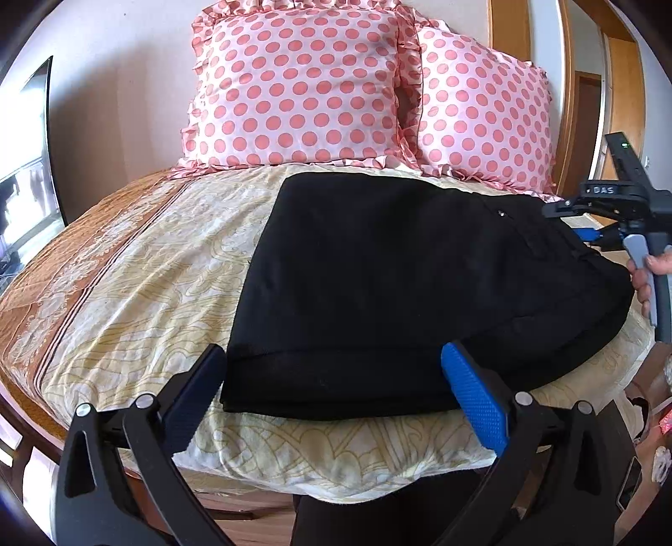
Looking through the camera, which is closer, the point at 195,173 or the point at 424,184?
the point at 424,184

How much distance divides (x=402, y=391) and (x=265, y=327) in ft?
0.210

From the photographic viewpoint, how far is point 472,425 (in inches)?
2.70

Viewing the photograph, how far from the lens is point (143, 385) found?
0.293ft

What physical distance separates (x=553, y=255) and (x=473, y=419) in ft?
0.548

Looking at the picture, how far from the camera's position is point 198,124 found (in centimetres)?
41.0

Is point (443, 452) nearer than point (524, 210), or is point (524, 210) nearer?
point (443, 452)

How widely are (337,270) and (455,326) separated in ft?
0.222

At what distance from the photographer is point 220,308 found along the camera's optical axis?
0.443 ft

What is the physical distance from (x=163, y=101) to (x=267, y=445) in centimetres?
73.4

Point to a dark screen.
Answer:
(26,169)

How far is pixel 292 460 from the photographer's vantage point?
7.7 centimetres

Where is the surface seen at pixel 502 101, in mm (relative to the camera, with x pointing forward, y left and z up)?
(365, -353, 365)

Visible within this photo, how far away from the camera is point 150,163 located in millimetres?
519

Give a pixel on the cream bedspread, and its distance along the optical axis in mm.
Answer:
[147, 295], 138 mm

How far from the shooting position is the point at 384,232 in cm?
16.5

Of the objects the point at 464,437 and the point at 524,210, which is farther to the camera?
the point at 524,210

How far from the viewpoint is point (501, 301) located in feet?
0.405

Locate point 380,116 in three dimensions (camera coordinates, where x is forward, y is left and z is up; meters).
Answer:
(0.424, -0.087, 0.301)
